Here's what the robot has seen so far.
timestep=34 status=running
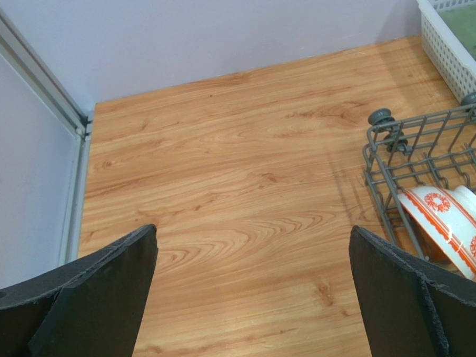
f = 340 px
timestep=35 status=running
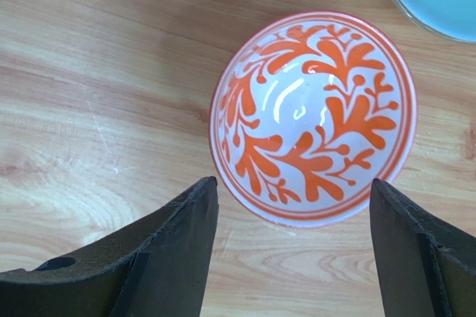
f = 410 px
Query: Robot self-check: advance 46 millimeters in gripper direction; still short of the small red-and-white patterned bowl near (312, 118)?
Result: yes
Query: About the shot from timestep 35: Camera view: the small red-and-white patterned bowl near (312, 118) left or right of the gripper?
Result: right
